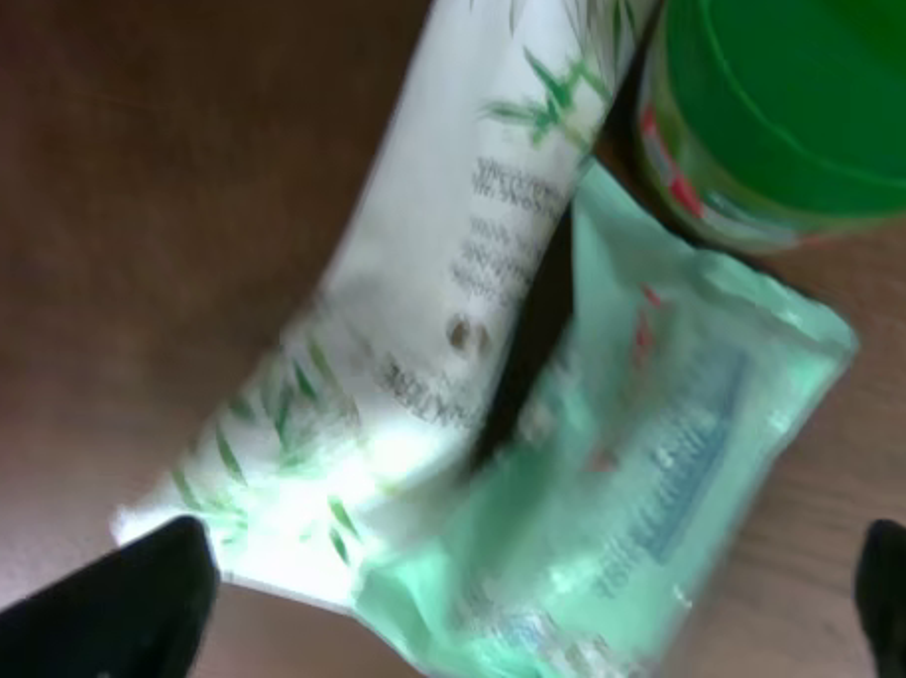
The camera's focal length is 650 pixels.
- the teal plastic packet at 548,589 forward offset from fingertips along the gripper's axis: 2 centimeters
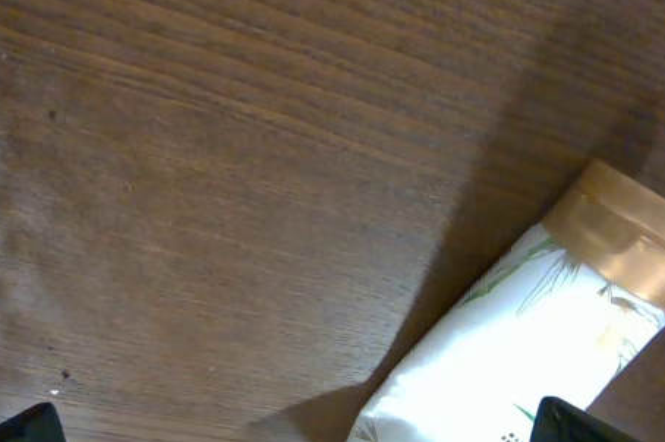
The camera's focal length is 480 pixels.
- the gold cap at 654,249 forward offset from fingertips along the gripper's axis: 5 centimeters
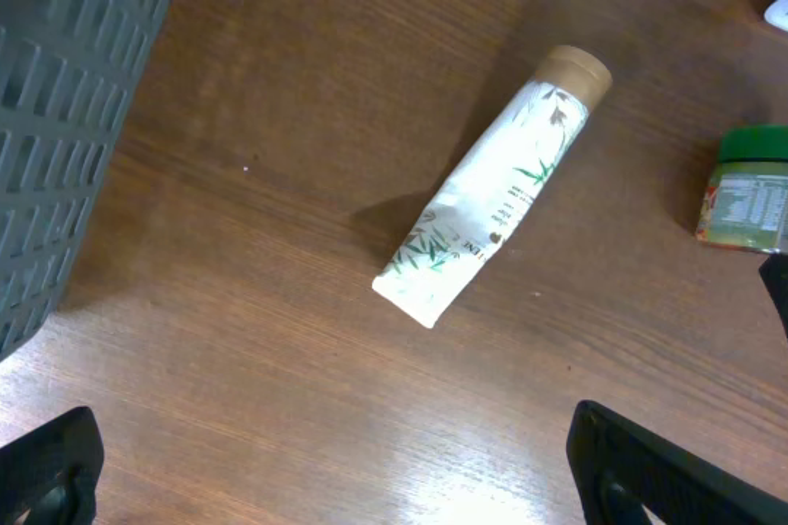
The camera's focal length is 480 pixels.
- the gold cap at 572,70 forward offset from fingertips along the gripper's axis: 26 centimeters
